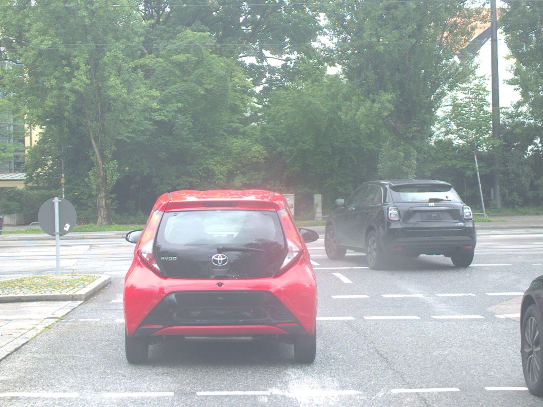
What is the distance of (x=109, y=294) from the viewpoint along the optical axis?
16244 mm

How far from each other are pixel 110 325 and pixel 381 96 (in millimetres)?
30262

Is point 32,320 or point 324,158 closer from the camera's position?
point 32,320

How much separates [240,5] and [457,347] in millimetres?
51827

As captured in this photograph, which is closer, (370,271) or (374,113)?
(370,271)

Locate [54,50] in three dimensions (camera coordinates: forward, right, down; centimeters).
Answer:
(4115, -770, -541)

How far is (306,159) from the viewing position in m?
50.1

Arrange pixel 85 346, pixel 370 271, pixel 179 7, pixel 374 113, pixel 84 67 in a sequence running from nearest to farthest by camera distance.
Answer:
pixel 85 346
pixel 370 271
pixel 374 113
pixel 84 67
pixel 179 7

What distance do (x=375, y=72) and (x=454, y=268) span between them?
22.4 meters

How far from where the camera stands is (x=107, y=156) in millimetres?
43629

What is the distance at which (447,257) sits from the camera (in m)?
19.8

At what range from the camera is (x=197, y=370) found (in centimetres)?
950

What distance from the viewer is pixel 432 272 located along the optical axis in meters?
19.4

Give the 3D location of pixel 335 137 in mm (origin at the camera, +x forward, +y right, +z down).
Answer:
(49947, 2740, -2798)

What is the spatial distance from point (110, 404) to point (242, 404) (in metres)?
0.93

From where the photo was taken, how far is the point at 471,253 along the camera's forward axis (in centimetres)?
1911

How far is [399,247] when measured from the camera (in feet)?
62.7

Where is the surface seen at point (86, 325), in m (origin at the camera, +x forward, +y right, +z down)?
(12.41, -1.98, 1.30)

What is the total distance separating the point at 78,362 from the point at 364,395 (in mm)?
2712

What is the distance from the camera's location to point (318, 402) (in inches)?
322

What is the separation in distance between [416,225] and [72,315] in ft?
23.8

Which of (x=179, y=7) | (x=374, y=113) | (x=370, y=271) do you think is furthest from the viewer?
(x=179, y=7)

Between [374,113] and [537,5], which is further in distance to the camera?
[537,5]
